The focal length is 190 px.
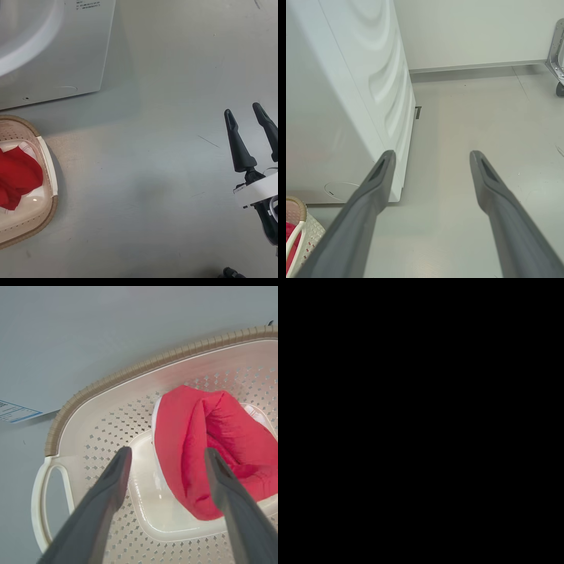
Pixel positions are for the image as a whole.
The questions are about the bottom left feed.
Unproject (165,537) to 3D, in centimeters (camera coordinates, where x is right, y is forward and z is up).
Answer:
(3.7, 26.0, -15.8)

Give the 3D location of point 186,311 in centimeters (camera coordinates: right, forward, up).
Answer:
(4.3, 16.6, 10.4)

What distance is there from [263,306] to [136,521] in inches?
12.14

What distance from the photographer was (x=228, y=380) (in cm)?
19.7

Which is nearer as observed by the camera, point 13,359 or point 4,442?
point 13,359

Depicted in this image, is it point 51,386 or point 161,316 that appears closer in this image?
point 161,316

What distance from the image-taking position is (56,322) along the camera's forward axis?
0.532 feet

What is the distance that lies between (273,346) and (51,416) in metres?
0.360

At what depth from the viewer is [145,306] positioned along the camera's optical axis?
156mm

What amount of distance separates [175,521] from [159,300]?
0.885 feet

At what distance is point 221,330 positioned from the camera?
197 mm

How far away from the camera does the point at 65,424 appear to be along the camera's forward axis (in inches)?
7.98

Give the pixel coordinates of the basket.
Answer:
(196, 346)

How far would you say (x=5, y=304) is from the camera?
14.1cm

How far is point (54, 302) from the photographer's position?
0.144 m

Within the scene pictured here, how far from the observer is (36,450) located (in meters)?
0.373

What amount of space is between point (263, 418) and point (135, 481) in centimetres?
20.7

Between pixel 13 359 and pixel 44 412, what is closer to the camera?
pixel 13 359
